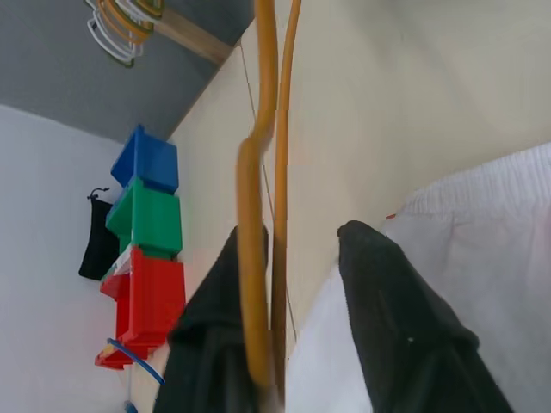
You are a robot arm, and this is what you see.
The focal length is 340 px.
<question>please estimate depth for the spot at column 454, row 224
[centimeters]</question>
<answer>19.5 centimeters</answer>
<question>Which of these two is further from the camera: the spot at column 187, row 135, the spot at column 533, row 268?</question>
<answer>the spot at column 187, row 135</answer>
<question>distance from camera to the spot at column 461, row 193 in centimeters?</question>
<answer>19.6 centimeters</answer>
<question>Report the depth value at the spot at column 529, row 392. [centimeters]</question>
<answer>15.1 centimeters</answer>
